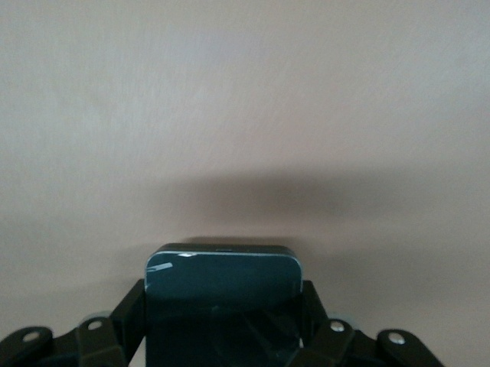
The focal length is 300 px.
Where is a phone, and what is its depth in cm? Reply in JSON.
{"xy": [223, 309], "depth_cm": 13.5}
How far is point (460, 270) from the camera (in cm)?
17.9
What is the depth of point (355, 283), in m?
0.18
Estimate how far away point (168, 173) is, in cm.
16.6
